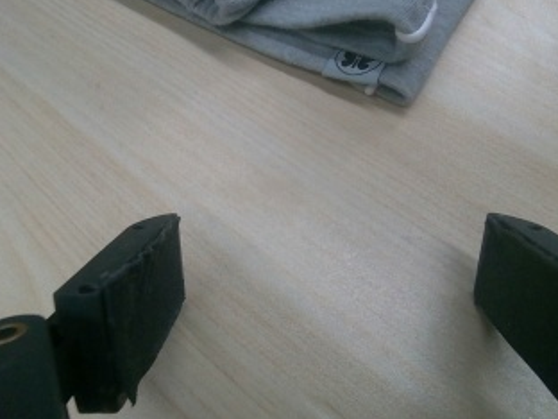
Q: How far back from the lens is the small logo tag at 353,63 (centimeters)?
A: roughly 12.9 cm
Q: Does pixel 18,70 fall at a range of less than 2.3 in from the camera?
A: no
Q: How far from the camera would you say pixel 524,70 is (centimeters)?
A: roughly 13.0 cm
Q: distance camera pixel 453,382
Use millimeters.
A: roughly 93 mm
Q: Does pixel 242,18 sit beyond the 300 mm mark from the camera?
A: no
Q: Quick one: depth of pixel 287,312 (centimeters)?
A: roughly 10.3 cm
